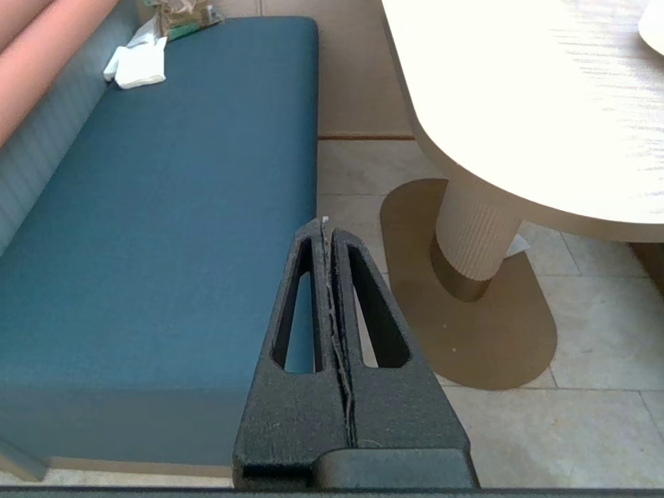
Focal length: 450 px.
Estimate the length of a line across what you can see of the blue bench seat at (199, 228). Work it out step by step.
Actual size ~ 110.1 cm
Edge pixels: (50, 464), (317, 45)
Size in the image = sqrt((317 - 50)**2 + (464 - 45)**2) = 497 px
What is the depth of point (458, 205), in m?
1.00
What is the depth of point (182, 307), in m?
0.60
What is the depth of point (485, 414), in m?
1.00
